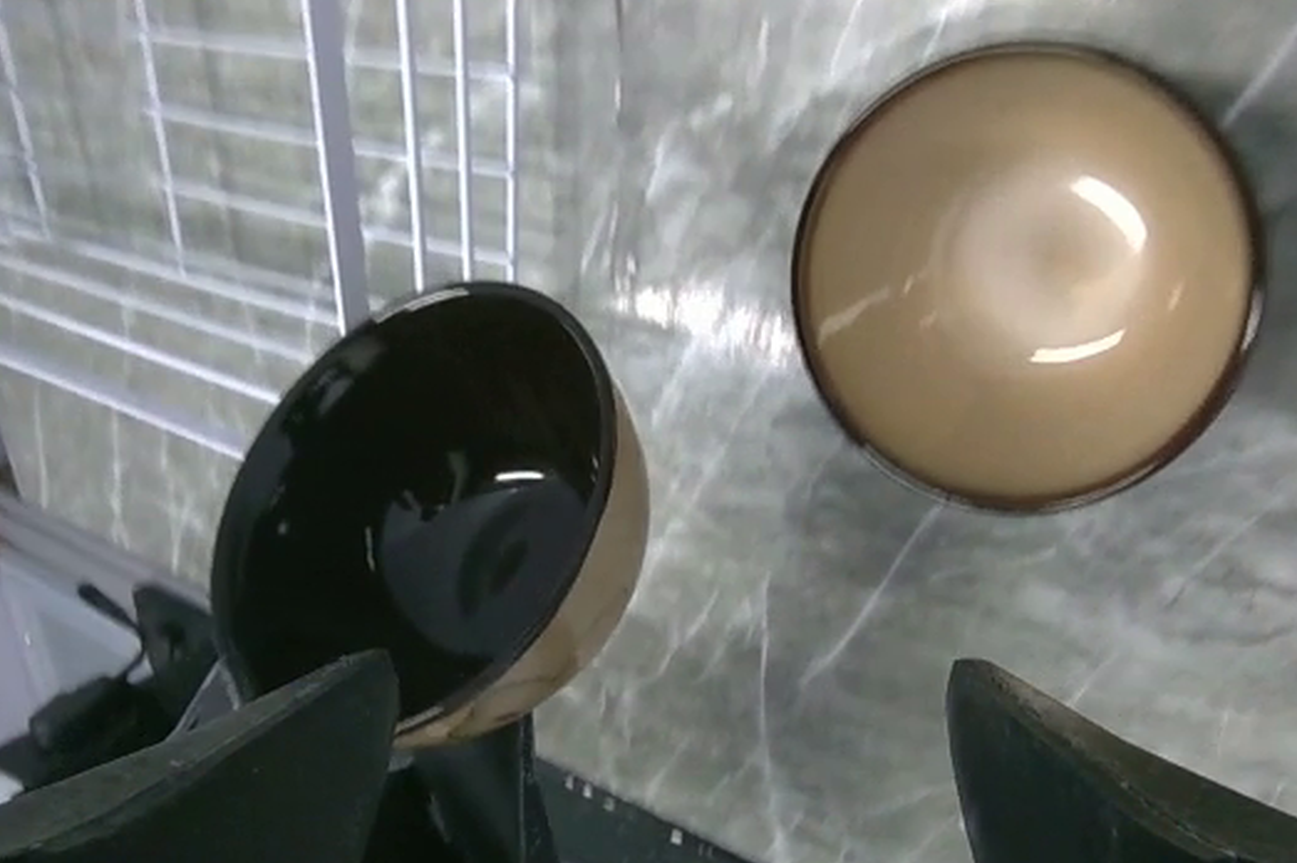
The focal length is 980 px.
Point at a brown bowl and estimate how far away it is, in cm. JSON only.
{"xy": [1025, 249], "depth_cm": 27.3}
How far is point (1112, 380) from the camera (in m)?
0.264
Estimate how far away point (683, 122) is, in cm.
32.1
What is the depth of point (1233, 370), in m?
0.216
